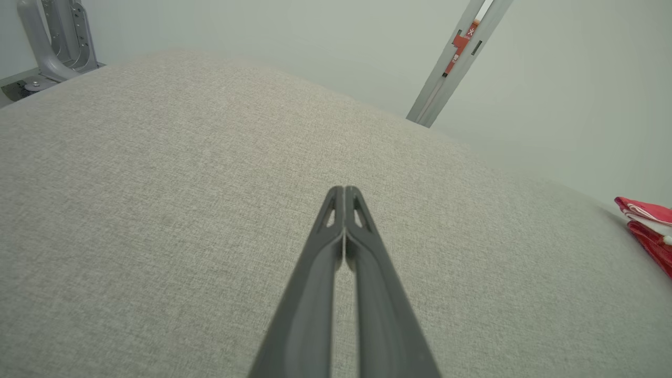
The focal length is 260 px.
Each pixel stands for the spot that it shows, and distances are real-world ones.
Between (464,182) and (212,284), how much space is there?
30.0 cm

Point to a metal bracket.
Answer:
[55,44]

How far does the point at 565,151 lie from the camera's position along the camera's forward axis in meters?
0.75

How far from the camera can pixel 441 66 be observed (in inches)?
26.22

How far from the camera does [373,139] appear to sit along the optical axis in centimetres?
33.2

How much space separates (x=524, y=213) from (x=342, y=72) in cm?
56.0

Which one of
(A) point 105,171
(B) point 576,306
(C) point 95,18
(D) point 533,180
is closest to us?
(A) point 105,171

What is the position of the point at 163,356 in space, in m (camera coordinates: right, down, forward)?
(-0.091, 0.093, 0.128)

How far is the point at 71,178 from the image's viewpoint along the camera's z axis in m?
0.17

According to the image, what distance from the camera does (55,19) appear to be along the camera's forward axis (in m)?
0.67

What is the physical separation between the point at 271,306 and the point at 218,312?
0.03m

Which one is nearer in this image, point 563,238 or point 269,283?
point 269,283

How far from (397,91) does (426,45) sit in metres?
0.13

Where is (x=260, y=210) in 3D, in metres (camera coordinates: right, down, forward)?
(-0.060, 0.025, 0.203)

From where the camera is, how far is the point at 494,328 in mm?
194

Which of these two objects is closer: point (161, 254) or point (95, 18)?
point (161, 254)

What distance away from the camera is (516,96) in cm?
67.0

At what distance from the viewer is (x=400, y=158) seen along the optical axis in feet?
1.05
